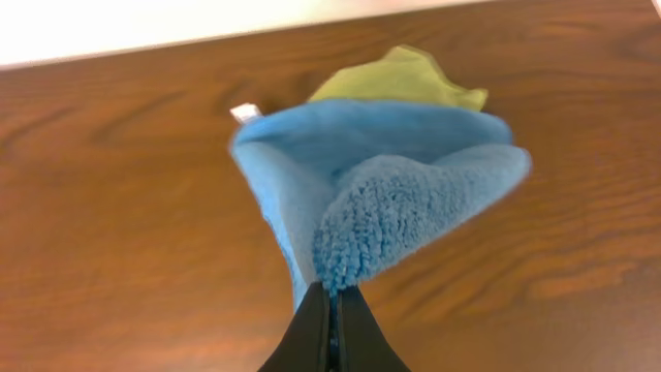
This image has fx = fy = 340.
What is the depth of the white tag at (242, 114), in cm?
36.7
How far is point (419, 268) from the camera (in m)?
0.329
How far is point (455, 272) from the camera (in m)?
0.327
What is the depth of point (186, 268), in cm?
33.1
